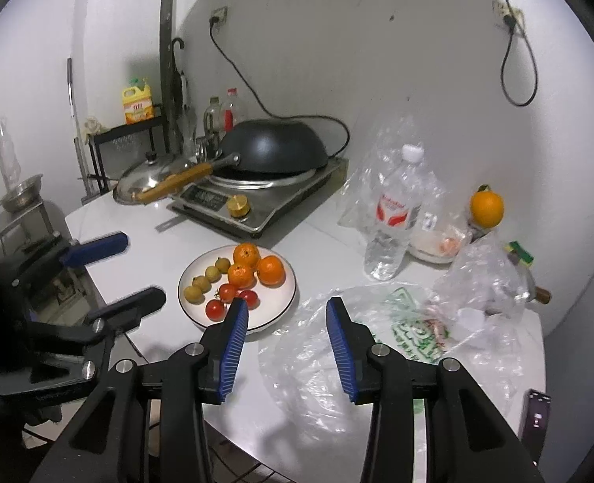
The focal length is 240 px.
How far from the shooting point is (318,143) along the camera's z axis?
59.0 cm

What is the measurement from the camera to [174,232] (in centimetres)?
49.1

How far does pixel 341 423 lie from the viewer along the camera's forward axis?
21.3 cm

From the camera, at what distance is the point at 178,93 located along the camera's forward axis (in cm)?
87.6

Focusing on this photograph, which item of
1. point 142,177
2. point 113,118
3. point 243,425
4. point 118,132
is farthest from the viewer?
point 113,118

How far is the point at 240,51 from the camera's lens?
0.68 meters

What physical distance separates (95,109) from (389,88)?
1.24 metres

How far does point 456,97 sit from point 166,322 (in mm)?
782

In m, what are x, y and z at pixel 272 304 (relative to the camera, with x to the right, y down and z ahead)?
(-0.036, 0.092, 0.345)

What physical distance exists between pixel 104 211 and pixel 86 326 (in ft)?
2.24

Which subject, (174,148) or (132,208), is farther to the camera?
(174,148)

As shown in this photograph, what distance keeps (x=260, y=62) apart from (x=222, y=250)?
0.69 metres

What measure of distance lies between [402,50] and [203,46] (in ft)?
2.63

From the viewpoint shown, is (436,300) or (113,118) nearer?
(436,300)

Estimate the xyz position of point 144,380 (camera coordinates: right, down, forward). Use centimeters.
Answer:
(-4.8, 4.5, 5.7)

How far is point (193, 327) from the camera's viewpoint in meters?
0.31

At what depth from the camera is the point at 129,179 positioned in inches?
24.88

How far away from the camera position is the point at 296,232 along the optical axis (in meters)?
0.51

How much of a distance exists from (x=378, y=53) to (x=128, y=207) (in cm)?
83.1

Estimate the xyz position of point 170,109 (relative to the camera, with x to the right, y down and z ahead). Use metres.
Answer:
(-0.586, -0.618, 0.905)

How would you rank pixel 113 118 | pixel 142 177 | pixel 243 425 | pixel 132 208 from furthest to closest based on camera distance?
1. pixel 113 118
2. pixel 142 177
3. pixel 132 208
4. pixel 243 425

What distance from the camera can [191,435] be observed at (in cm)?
4.0

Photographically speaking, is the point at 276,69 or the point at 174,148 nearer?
the point at 276,69
